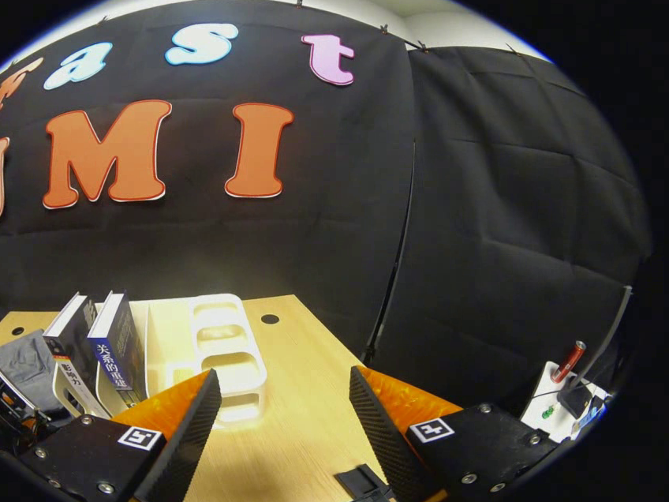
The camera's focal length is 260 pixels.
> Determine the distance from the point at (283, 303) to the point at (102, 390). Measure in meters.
0.63 m.
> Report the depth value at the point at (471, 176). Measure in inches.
27 in.
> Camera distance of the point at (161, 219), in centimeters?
54 cm.
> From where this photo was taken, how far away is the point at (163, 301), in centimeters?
39 cm.
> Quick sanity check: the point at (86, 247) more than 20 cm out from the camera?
Yes.
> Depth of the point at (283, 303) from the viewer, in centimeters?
80 cm.
